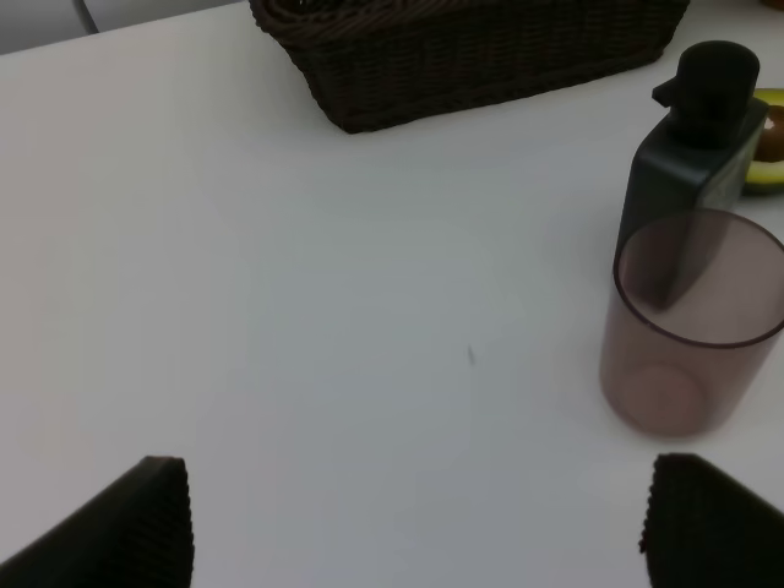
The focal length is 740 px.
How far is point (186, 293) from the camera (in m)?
0.43
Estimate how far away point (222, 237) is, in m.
0.46
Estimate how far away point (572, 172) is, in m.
0.47
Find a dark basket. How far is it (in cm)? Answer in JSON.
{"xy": [385, 64], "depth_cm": 46.3}
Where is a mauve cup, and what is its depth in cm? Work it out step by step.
Pixel: (695, 317)
Edges: (679, 435), (710, 209)
Apparent span = √((710 - 679)² + (435 - 209)²) = 228 px
Physical span ≈ 10.6 cm
Depth = focal length × physical span / apparent span = 740 × 10.6 / 228 = 34.4 cm
